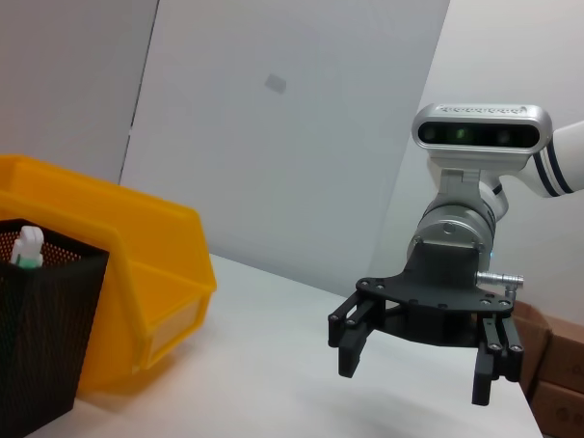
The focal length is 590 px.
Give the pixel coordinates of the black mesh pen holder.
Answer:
(31, 350)

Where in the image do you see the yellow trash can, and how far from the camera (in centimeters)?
(146,272), 51.5 centimeters

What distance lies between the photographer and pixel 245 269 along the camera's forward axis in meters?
0.826

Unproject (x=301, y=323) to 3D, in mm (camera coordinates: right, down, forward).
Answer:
(10, 120, 670)

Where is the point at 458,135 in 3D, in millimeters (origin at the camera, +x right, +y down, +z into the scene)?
(109, -55, 388)

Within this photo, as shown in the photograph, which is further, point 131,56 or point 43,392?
point 131,56

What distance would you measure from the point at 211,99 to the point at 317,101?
0.155 meters

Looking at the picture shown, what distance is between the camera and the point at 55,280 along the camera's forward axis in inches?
12.67

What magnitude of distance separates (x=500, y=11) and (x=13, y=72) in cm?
219.0

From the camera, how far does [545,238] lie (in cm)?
245.9

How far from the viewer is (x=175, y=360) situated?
49.7 centimetres

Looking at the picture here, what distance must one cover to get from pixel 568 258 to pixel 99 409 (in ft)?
7.799

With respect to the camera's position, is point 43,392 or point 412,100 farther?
point 412,100

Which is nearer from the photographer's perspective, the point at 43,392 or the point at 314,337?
the point at 43,392

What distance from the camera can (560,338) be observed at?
2.147 m

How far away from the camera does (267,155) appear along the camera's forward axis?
853 millimetres

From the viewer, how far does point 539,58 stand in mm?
2249

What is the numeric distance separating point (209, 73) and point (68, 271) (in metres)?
0.571

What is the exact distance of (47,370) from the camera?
0.344 m
